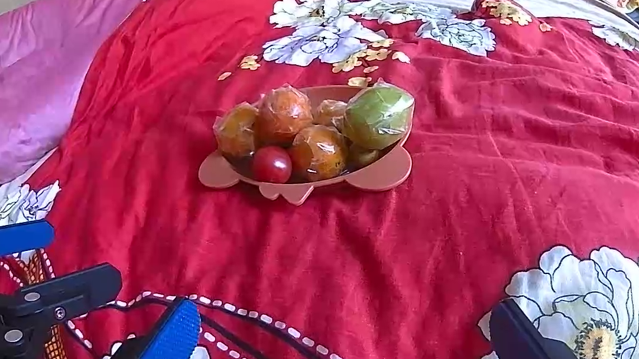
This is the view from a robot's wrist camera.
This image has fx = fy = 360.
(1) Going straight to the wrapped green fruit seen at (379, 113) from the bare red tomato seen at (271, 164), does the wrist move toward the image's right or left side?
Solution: right
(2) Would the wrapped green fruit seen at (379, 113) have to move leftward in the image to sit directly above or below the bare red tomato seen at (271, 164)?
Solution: yes
